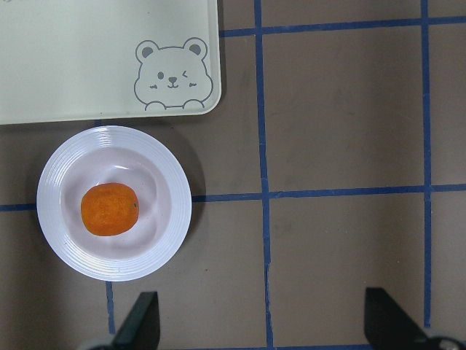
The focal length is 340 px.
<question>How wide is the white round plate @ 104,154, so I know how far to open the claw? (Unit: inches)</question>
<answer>8.7</answer>
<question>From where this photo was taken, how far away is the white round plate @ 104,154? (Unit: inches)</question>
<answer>19.0</answer>
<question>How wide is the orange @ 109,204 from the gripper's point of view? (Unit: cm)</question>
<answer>7.3</answer>
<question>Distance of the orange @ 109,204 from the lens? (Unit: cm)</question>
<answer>43.9</answer>
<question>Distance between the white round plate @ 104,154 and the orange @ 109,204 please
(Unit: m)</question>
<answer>0.084</answer>
